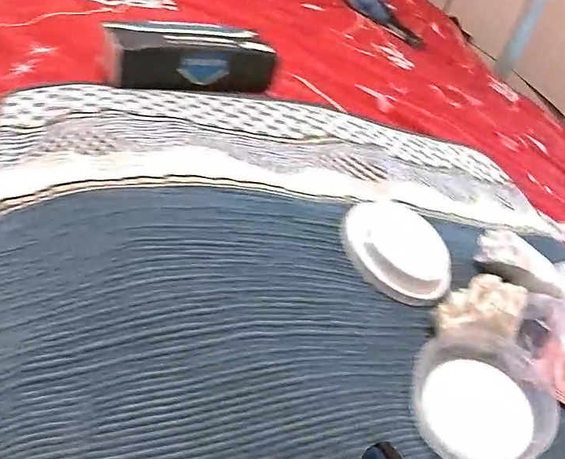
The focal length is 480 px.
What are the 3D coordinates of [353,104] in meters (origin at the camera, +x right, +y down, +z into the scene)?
(0.095, -0.160, 0.604)

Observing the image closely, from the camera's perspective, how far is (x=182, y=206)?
317mm

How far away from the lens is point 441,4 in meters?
2.116

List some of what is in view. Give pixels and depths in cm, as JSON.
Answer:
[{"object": "blue blanket", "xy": [166, 345], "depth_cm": 23.5}, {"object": "white lid", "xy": [398, 249], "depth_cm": 34.6}, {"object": "dark box", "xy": [189, 54], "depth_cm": 45.3}]

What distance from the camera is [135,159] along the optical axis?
348mm

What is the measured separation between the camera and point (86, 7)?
1.968ft

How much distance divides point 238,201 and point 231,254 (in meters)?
0.058

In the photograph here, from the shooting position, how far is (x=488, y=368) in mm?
275

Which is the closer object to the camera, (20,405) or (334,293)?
(20,405)

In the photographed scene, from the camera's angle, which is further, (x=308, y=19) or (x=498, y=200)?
(x=308, y=19)

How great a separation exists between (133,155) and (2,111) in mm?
148

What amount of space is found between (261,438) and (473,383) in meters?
0.137

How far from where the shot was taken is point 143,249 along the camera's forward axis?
0.903 feet

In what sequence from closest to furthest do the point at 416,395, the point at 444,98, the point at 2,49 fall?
1. the point at 416,395
2. the point at 2,49
3. the point at 444,98

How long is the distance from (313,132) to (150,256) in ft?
0.885

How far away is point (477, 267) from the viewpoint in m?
0.415

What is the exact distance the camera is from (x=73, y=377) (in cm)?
21.6

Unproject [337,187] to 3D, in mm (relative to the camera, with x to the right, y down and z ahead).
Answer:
(49, -38, 428)
